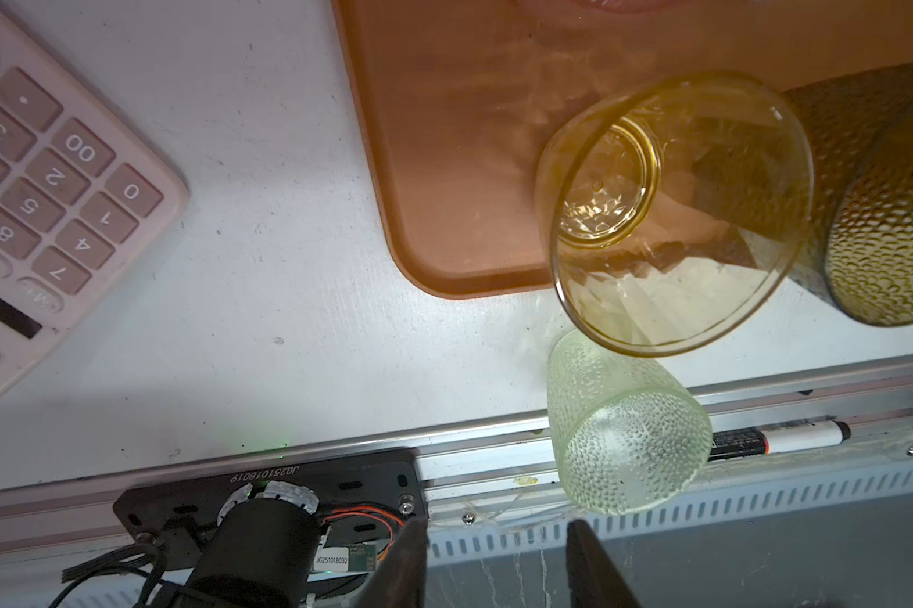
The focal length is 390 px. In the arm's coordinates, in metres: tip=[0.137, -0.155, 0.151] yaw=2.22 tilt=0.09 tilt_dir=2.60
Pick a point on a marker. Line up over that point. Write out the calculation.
Marker: pixel (743, 442)
Spot straight below the gripper: (468, 305)
Offset right in the image ≈ 0.195 m
Offset up in the image ≈ -0.103 m
Image right, in the arm's axes = (cos(yaw), sin(yaw)) = (cos(2.22), sin(2.22)) = (-0.605, 0.797)
Image up, in the arm's axes = (-sin(yaw), cos(yaw)) = (-0.797, -0.605)
Move = offset right × image right + offset up × image up = 0.195 × (-0.605, 0.797) + (-0.103) × (-0.797, -0.605) = (-0.036, 0.218) m
Target = tip + move = (0.137, -0.155) + (-0.036, 0.218) = (0.101, 0.063) m
Length of the move = √((-0.036)² + 0.218²) = 0.221 m
Lined up before moving (within 0.02 m)? 0.221 ≥ 0.02, so no
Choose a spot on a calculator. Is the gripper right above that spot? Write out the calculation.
Calculator: pixel (57, 195)
Spot straight below the gripper: (468, 305)
Offset right in the image ≈ -0.178 m
Offset up in the image ≈ 0.062 m
Image right, in the arm's axes = (cos(yaw), sin(yaw)) = (cos(2.22), sin(2.22)) = (-0.605, 0.797)
Image up, in the arm's axes = (-sin(yaw), cos(yaw)) = (-0.797, -0.605)
Move = offset right × image right + offset up × image up = -0.178 × (-0.605, 0.797) + 0.062 × (-0.797, -0.605) = (0.058, -0.179) m
Target = tip + move = (0.137, -0.155) + (0.058, -0.179) = (0.195, -0.334) m
Length of the move = √(0.058² + (-0.179)²) = 0.188 m
Lined up (within 0.02 m)? 0.188 ≥ 0.02, so no
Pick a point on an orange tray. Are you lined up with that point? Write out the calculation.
Orange tray: pixel (471, 79)
Spot straight below the gripper: (468, 305)
Offset right in the image ≈ 0.004 m
Offset up in the image ≈ 0.106 m
Image right, in the arm's axes = (cos(yaw), sin(yaw)) = (cos(2.22), sin(2.22)) = (-0.605, 0.797)
Image up, in the arm's axes = (-sin(yaw), cos(yaw)) = (-0.797, -0.605)
Move = offset right × image right + offset up × image up = 0.004 × (-0.605, 0.797) + 0.106 × (-0.797, -0.605) = (-0.087, -0.061) m
Target = tip + move = (0.137, -0.155) + (-0.087, -0.061) = (0.050, -0.216) m
Length of the move = √((-0.087)² + (-0.061)²) = 0.106 m
Lined up (within 0.02 m)? 0.106 ≥ 0.02, so no
